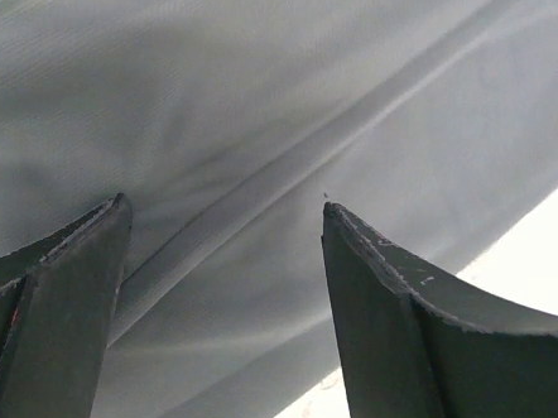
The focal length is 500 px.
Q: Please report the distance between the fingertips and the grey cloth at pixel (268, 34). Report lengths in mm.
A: From the fingertips, the distance to the grey cloth at pixel (268, 34) comes to 62 mm.
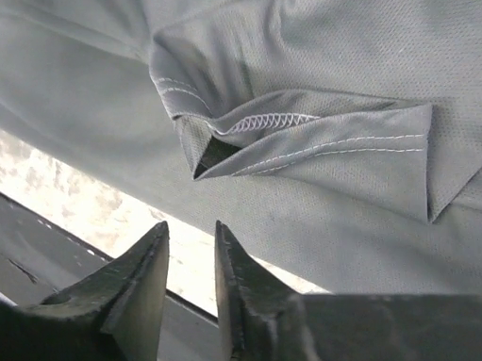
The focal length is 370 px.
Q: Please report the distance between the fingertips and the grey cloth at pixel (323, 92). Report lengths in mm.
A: From the fingertips, the distance to the grey cloth comes to 90 mm.
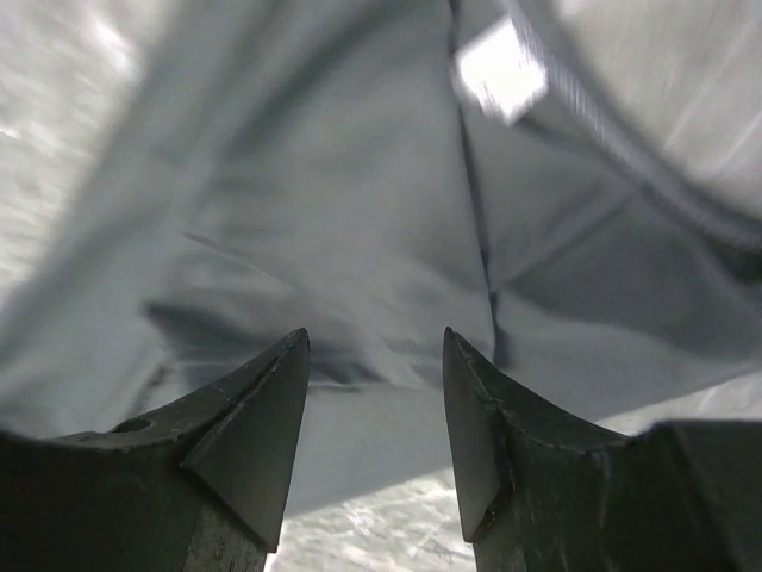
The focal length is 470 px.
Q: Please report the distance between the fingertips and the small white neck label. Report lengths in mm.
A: From the fingertips, the distance to the small white neck label comes to 95 mm.
